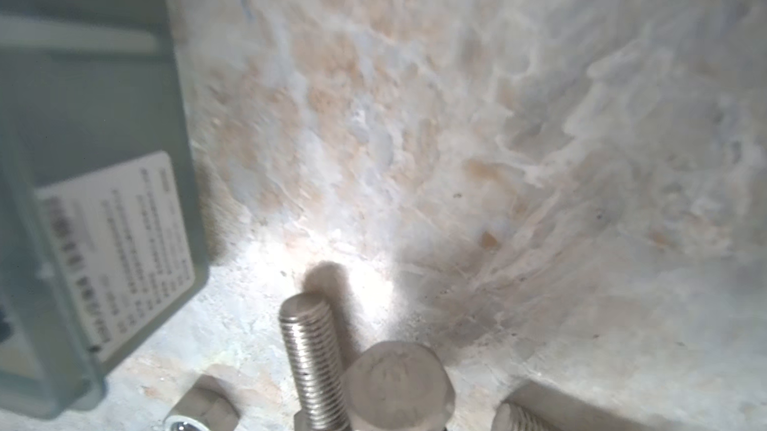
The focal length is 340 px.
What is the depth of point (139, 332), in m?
0.079
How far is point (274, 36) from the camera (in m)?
0.077
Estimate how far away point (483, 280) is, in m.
0.093
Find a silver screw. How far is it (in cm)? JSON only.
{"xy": [305, 318], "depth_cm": 9.4}
